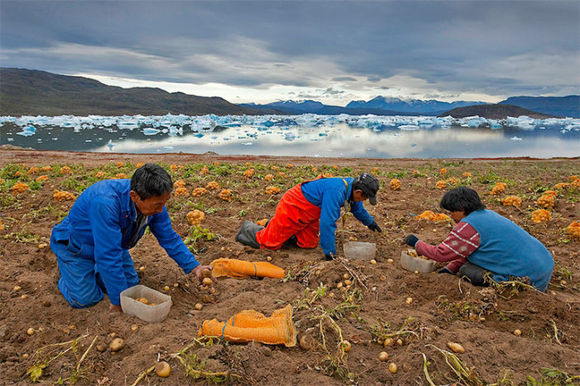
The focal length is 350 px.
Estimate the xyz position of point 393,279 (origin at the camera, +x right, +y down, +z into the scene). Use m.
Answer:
(1.27, 1.06, 4.32)

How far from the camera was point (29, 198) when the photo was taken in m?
7.59

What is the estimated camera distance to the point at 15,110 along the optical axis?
73812 millimetres

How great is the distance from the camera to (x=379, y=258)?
16.6ft

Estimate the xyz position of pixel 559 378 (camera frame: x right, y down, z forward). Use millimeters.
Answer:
(1904, 1313, 2486)

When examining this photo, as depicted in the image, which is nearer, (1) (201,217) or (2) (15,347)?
(2) (15,347)

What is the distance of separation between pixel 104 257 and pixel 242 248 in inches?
93.8

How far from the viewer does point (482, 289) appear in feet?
11.9

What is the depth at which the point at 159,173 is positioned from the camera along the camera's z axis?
3.18m

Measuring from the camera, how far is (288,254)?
5.27 metres

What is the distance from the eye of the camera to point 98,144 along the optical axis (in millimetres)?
34688

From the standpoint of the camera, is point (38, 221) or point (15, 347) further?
point (38, 221)

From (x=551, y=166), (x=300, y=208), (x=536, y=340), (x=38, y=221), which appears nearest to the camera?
(x=536, y=340)

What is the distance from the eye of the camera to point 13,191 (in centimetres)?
774

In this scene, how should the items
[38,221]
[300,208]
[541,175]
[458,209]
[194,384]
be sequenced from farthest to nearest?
[541,175], [38,221], [300,208], [458,209], [194,384]

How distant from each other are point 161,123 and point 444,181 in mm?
56584

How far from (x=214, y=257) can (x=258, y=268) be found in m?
0.98

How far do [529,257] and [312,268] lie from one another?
2.31 metres

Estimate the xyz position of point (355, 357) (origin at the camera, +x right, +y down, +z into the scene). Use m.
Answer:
(0.53, 1.35, 2.88)

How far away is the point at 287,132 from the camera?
56.5 metres

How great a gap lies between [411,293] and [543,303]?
1237mm

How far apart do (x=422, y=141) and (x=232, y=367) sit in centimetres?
4484

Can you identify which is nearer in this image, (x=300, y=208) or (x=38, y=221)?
(x=300, y=208)
